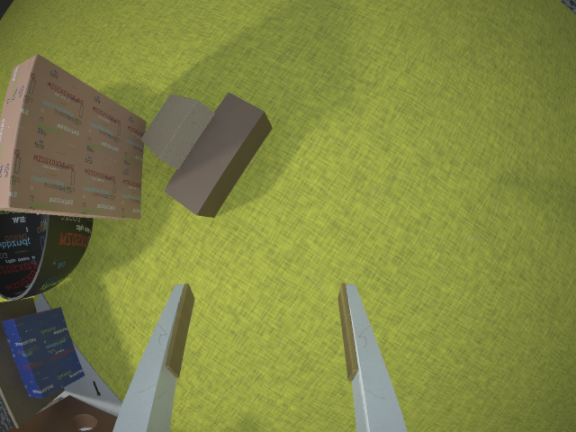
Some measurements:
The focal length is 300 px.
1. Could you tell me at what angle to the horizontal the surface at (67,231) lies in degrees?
85 deg
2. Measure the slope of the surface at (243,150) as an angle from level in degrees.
89 deg
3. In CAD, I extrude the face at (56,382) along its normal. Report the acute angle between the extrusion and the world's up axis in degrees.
90 deg
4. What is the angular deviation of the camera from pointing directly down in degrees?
7 deg
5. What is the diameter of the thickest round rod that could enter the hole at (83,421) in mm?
34 millimetres
